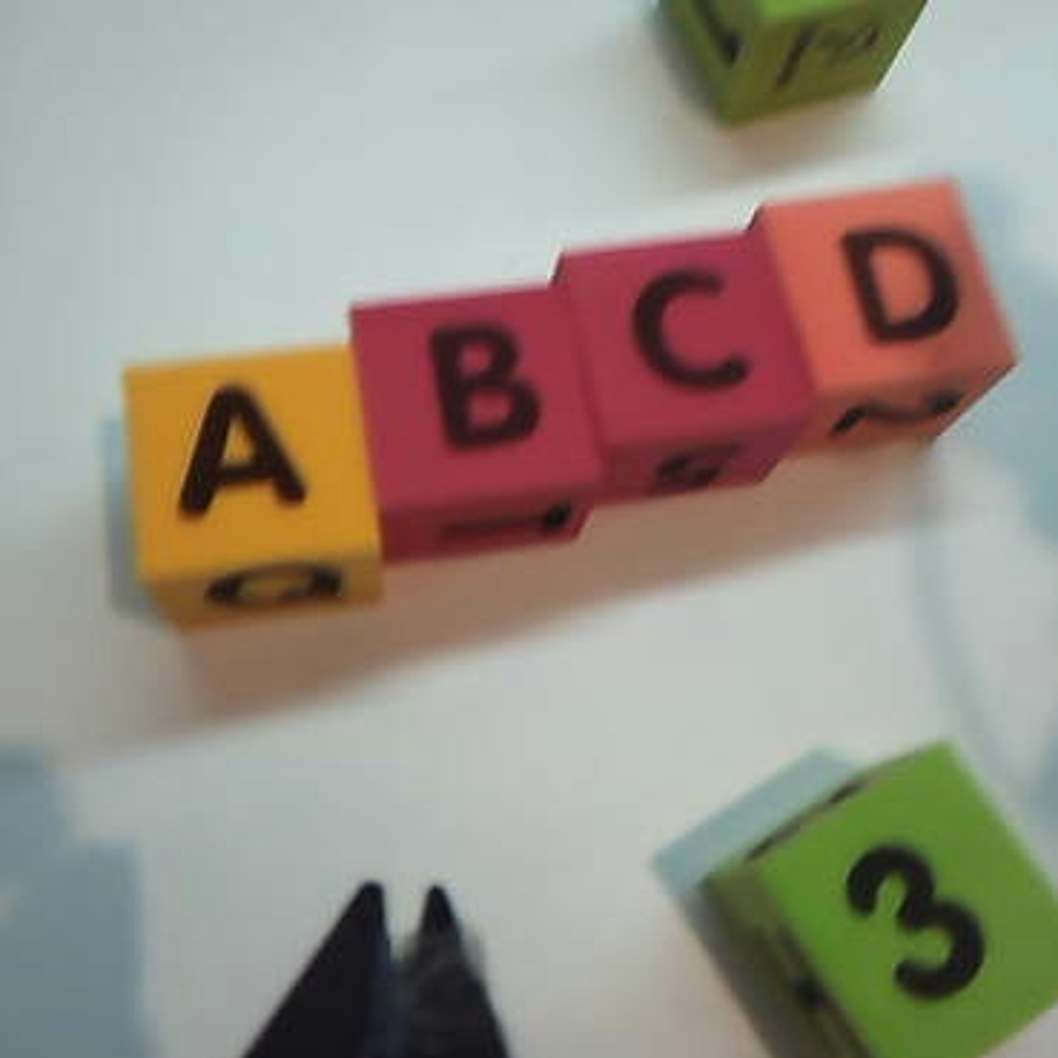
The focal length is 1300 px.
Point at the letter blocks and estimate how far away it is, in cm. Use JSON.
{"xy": [574, 411], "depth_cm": 28.9}
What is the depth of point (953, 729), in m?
0.321
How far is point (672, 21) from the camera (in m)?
0.394
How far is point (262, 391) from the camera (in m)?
0.284
